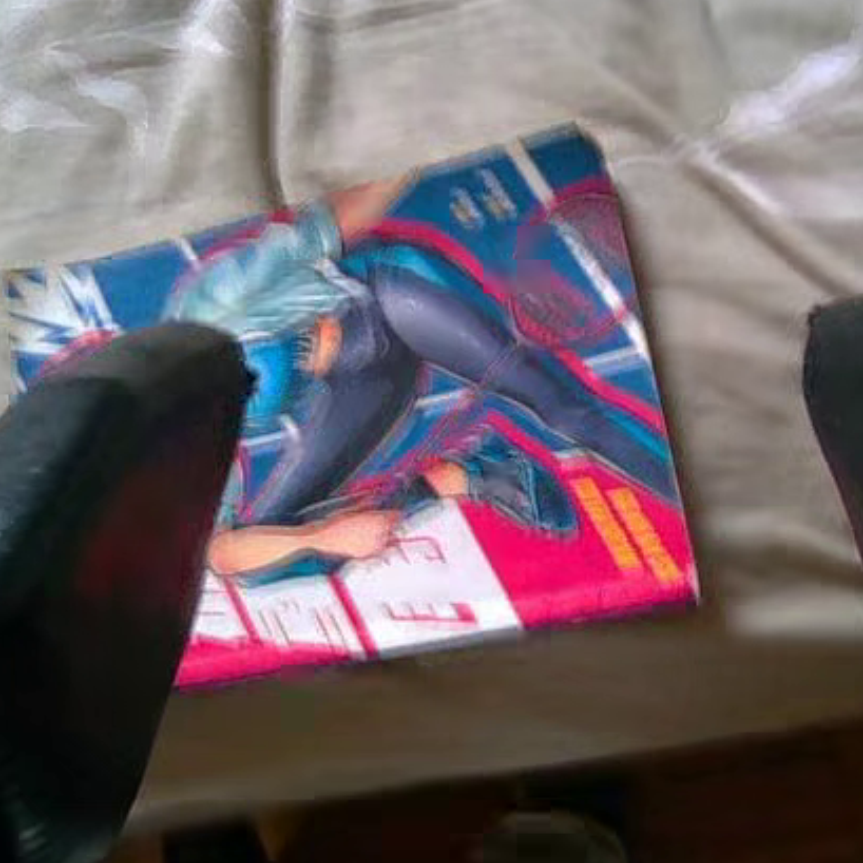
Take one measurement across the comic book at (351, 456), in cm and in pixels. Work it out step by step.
Real size: about 15.0 cm
Opposite edges: (299, 207), (394, 655)
Apparent size = sqrt((394 - 299)^2 + (655 - 207)^2) = 458 px
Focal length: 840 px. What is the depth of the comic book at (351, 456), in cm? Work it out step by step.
Depth = focal length * real size / apparent size = 840 * 15.0 / 458 = 27.5 cm
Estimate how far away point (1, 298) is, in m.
0.306
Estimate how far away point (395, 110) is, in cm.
29.7
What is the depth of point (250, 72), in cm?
30.9
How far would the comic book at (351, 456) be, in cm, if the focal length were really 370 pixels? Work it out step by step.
Depth = focal length * real size / apparent size = 370 * 15.0 / 458 = 12.1 cm
